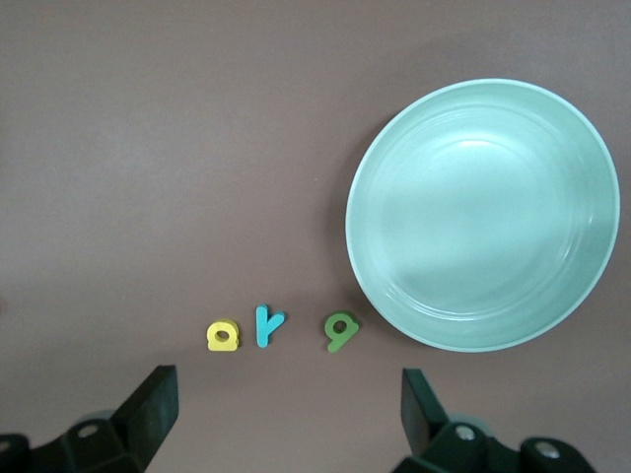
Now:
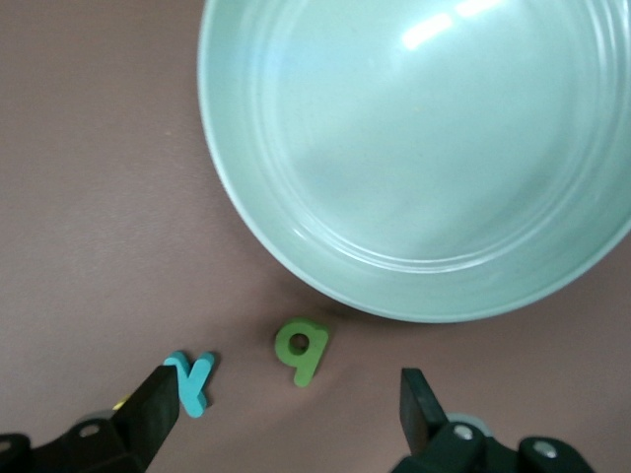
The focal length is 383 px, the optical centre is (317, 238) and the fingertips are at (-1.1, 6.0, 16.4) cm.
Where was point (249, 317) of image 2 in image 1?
[316, 300]
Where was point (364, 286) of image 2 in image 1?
[393, 309]
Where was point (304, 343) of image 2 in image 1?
[341, 327]
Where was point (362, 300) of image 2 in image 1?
[390, 317]
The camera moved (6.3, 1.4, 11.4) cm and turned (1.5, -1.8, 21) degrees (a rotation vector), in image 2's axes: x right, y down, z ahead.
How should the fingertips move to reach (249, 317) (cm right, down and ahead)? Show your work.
Match in image 1: (316, 300)
Lens distortion: small
Without the rotation = (316, 300) rotated by (-1.5, 1.8, -21) degrees = (352, 304)
Shift in x = 352 - 249 = 103 px
Pixels from centre = 352 - 317 = 35 px
Depth = (focal length * move right - pixels from centre * move ahead) / shift = (383 * 6.3 - 35 * 11.4) / 103 = (2412.9 - 399) / 103 = 2013.9 / 103 = 19.6 cm
Right of the camera = (x - centre x) * depth / focal length = (249 - 317) * 19.6 / 383 = -3.5 cm
Down from the camera = (y - centre y) * depth / focal length = (317 - 238) * 19.6 / 383 = 4.0 cm
From the fingertips = (right, down, depth) - fingertips = (-3.5, 4.0, 19.6) - (-1.1, 6.0, 16.4) = (-2.4, -2.0, 3.2) cm
Is that point where the fingertips would close? no
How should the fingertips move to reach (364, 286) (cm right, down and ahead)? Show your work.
Match in image 1: (393, 309)
Lens distortion: small
Without the rotation = (393, 309) rotated by (-1.5, 1.8, -21) degrees = (428, 285)
Shift in x = 428 - 364 = 64 px
Pixels from centre = 428 - 317 = 111 px
Depth = (focal length * move right - pixels from centre * move ahead) / shift = (383 * 6.3 - 111 * 11.4) / 64 = (2412.9 - 1265.4) / 64 = 1147.5 / 64 = 17.9 cm
Right of the camera = (x - centre x) * depth / focal length = (364 - 317) * 17.9 / 383 = 2.2 cm
Down from the camera = (y - centre y) * depth / focal length = (286 - 238) * 17.9 / 383 = 2.2 cm
From the fingertips = (right, down, depth) - fingertips = (2.2, 2.2, 17.9) - (-1.1, 6.0, 16.4) = (3.3, -3.8, 1.5) cm
Is that point where the fingertips would close? no
